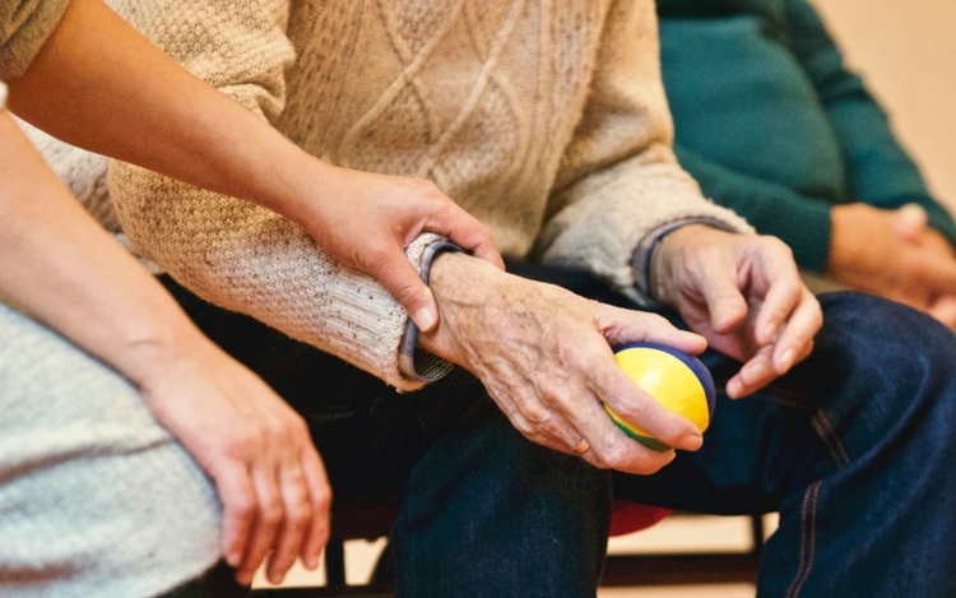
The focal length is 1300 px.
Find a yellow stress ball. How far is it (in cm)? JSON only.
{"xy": [667, 385], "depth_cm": 75.6}
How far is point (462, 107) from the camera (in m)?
0.98
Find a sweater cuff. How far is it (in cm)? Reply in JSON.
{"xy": [408, 348], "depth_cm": 80.8}
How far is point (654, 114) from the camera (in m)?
1.08
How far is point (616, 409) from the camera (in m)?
0.73
